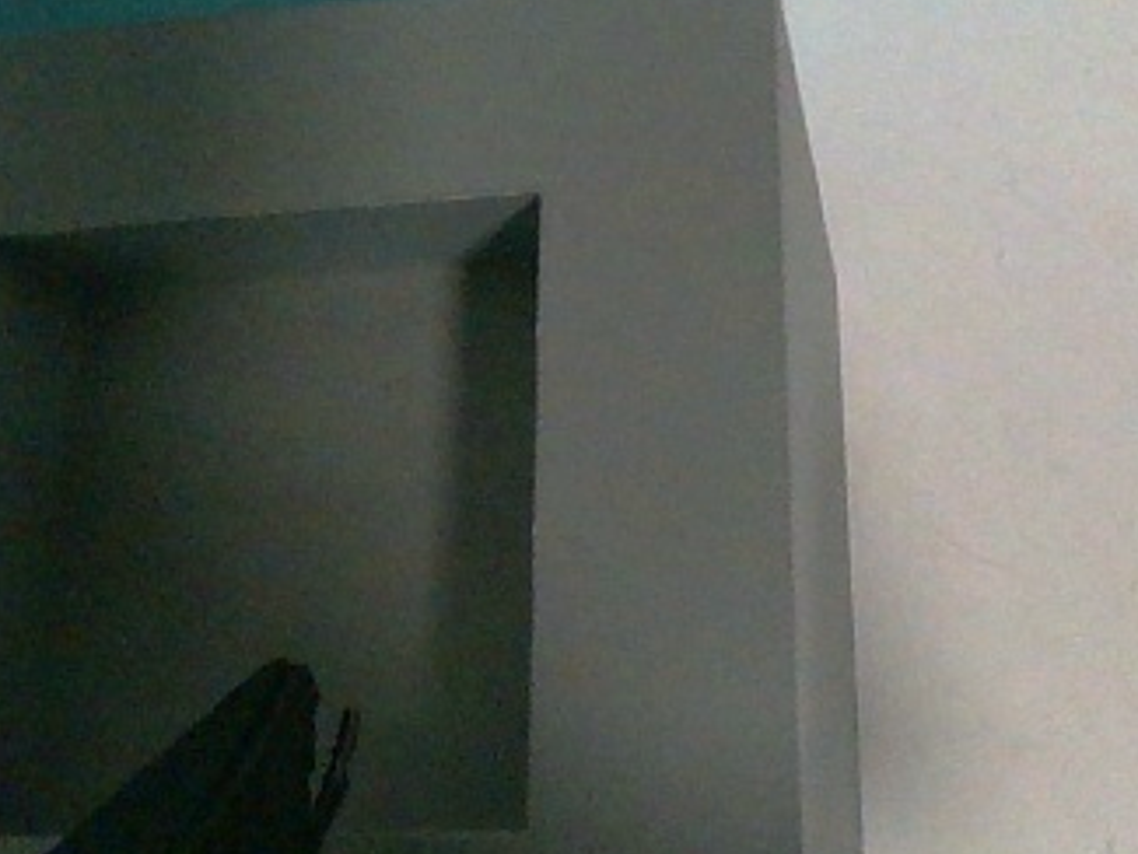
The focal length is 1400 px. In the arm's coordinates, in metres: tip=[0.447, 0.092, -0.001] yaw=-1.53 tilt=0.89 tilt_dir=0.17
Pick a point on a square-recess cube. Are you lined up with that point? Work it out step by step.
Square-recess cube: at (646, 383)
Where the gripper would land if lowered vertically: (827, 677)
Gap right in the image ≈ -0.014 m
Gap up in the image ≈ 0.023 m
Image right, in the arm's axes = (cos(yaw), sin(yaw)) = (cos(-1.53), sin(-1.53)) = (0.041, -0.999)
Image up, in the arm's axes = (-sin(yaw), cos(yaw)) = (0.999, 0.041)
Move = gap right × image right + gap up × image up = -0.014 × (0.041, -0.999) + 0.023 × (0.999, 0.041) = (0.022, 0.015) m
New position = tip + move = (0.447, 0.092) + (0.022, 0.015) = (0.469, 0.107) m
Distance to move = √(0.022² + 0.015²) = 0.027 m
Lined up (within 0.02 m)? 0.027 ≥ 0.02, so no
